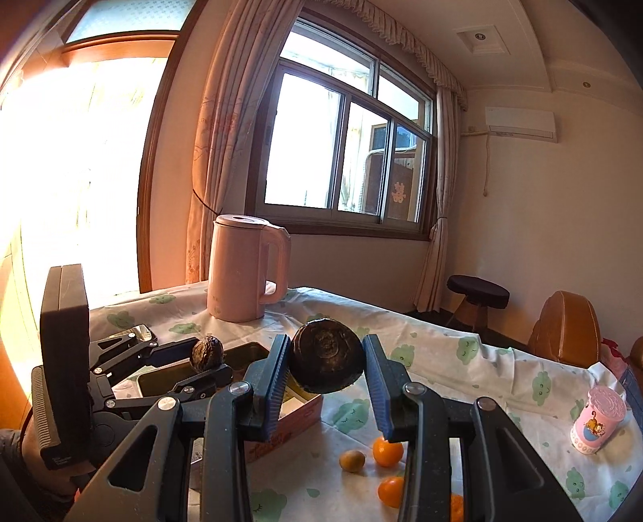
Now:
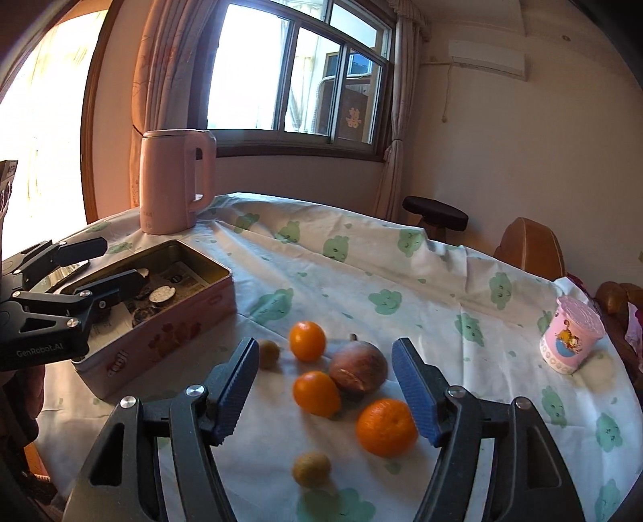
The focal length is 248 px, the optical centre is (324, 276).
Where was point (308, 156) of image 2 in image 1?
[359, 237]
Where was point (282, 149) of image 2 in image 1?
[335, 229]
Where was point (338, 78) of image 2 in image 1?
[386, 157]
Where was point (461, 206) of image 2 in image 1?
[503, 283]
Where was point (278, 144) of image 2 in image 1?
[331, 224]
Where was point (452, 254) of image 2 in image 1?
[502, 359]
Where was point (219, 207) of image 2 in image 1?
[288, 302]
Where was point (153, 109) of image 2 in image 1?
[214, 178]
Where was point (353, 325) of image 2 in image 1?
hidden
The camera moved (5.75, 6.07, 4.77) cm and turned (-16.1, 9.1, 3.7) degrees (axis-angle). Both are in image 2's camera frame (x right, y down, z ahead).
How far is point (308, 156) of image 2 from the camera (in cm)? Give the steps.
In image 1: (359, 237)
Lens distortion: too large to triangulate
Depth ≈ 152.6 cm
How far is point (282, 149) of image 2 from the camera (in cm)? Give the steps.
In image 1: (335, 229)
Lens distortion: too large to triangulate
Depth ≈ 135.2 cm
